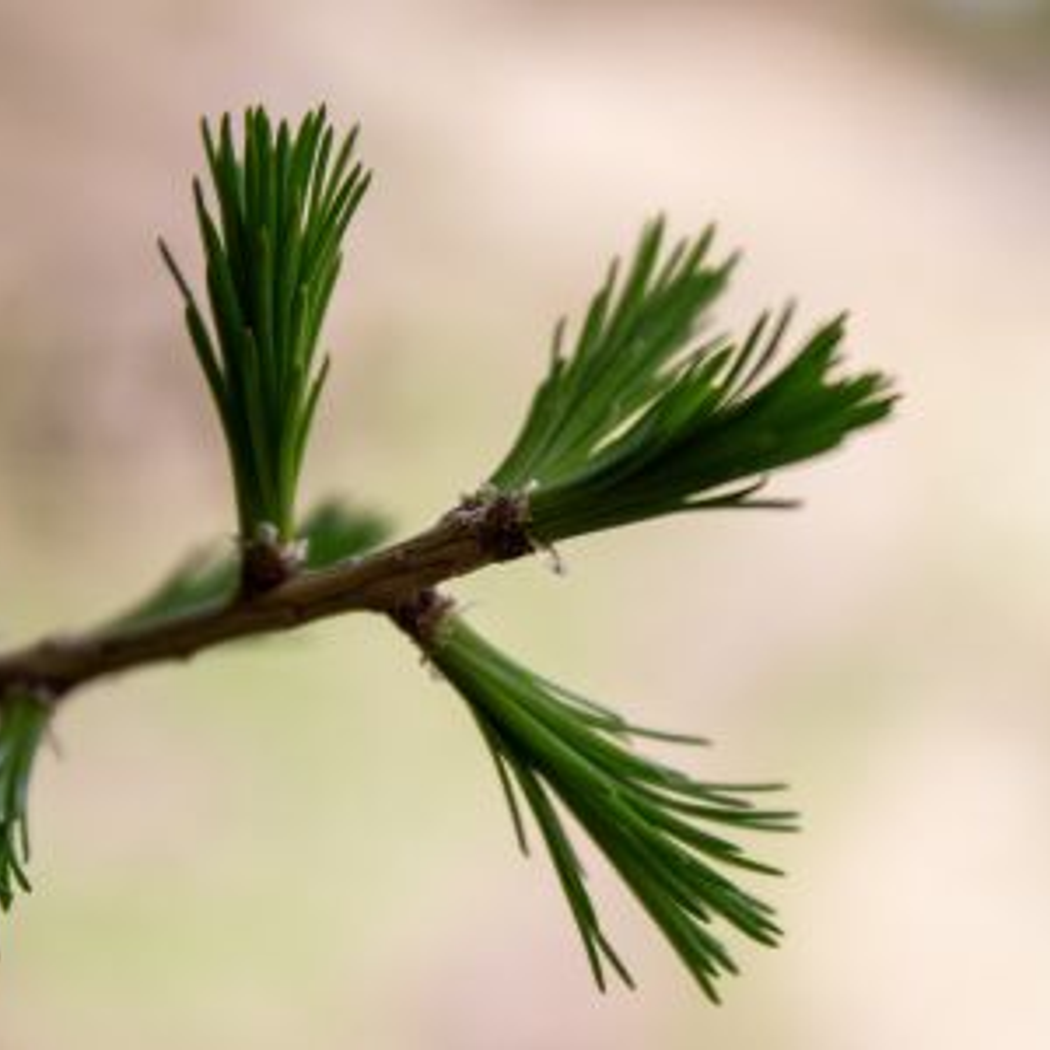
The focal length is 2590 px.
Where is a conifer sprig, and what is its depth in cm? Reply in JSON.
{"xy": [267, 295], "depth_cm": 13.6}
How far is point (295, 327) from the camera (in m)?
0.138
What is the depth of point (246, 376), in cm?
13.9
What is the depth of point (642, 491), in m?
0.136
